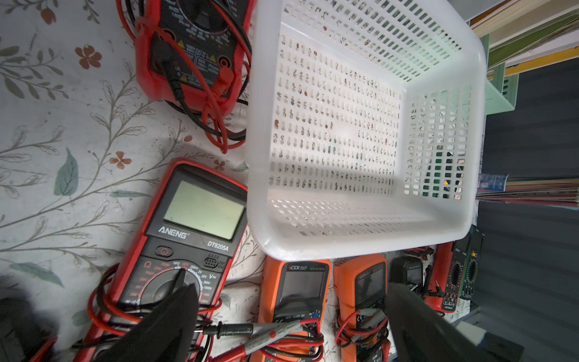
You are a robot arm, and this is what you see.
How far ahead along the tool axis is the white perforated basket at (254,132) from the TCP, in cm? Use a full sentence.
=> Looking down the gripper's axis, the fingertips are behind the white perforated basket at (254,132) by 6.6 centimetres.
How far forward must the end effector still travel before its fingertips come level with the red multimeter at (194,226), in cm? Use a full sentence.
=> Counting only the direction the gripper points, the red multimeter at (194,226) is ahead of the jaw tips by 8.2 centimetres.
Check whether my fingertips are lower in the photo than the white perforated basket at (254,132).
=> Yes.
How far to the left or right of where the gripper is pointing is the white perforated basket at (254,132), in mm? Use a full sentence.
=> The left-right offset of the white perforated basket at (254,132) with respect to the end effector is 22 millimetres to the left.
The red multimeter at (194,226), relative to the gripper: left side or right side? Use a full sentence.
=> Measured against the claw, the red multimeter at (194,226) lies left.
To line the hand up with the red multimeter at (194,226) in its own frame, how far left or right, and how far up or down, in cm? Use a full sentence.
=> The sideways and vertical offset from the gripper's axis to the red multimeter at (194,226) is 8.4 centimetres to the left and 2.7 centimetres down.
